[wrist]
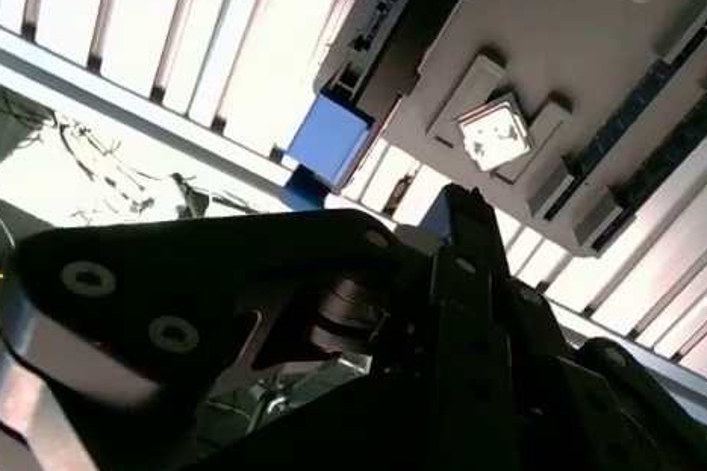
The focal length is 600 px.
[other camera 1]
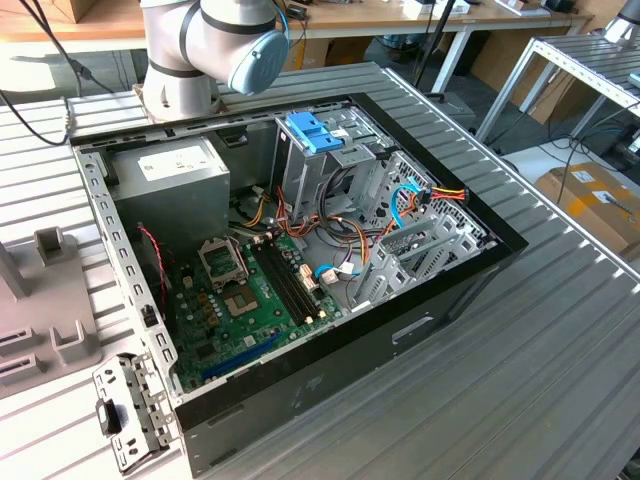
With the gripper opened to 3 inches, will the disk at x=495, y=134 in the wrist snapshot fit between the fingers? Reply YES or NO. YES
